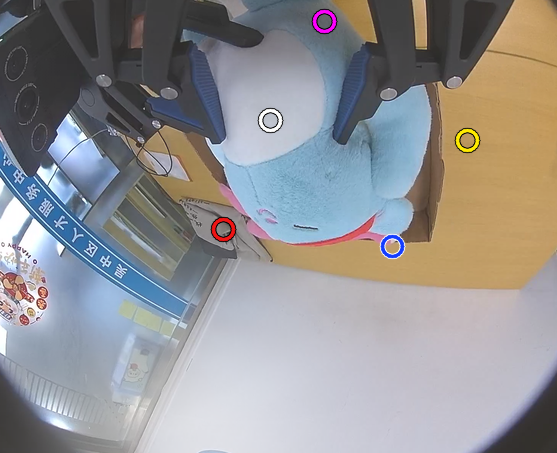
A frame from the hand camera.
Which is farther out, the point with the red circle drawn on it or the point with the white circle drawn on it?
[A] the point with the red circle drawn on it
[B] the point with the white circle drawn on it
A
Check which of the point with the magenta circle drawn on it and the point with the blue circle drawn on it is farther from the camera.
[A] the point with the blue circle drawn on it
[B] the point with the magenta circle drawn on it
A
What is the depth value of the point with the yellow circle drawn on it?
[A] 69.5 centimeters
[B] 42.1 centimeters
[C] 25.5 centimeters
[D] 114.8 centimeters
C
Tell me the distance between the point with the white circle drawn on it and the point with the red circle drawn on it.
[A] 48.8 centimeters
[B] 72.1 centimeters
B
